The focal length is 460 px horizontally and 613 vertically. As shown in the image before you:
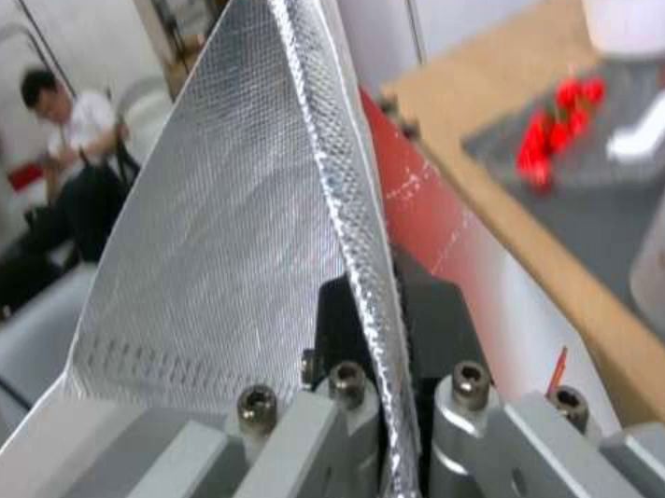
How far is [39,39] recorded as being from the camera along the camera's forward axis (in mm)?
2895

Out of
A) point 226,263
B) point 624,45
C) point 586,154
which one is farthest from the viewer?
point 624,45

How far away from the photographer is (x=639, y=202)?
43.2 centimetres

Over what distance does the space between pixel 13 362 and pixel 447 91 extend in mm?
689

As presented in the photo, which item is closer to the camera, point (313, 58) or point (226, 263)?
point (313, 58)

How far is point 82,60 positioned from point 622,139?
3.29 meters

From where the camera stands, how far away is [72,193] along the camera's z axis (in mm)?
2085

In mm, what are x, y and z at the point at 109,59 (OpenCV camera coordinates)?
(-1501, -965, 3088)

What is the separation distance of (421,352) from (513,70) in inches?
29.87

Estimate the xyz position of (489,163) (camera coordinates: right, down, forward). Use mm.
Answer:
(206, -84, 585)

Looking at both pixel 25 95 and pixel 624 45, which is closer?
pixel 624 45

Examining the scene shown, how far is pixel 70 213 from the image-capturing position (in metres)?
2.07

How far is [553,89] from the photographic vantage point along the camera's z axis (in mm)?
657

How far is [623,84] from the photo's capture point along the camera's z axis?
1.737 ft

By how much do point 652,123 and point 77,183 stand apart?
2.25m

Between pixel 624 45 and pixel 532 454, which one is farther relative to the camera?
pixel 624 45

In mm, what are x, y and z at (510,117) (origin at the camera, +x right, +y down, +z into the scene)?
(260, -144, 651)

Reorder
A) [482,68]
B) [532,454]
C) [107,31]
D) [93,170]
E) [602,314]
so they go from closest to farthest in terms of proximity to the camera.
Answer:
[532,454], [602,314], [482,68], [93,170], [107,31]

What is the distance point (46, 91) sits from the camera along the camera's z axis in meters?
2.39

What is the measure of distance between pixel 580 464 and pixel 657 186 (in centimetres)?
47.1

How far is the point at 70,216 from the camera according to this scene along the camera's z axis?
6.795 feet

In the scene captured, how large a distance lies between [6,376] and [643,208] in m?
0.62

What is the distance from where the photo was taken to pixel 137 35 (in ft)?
10.39
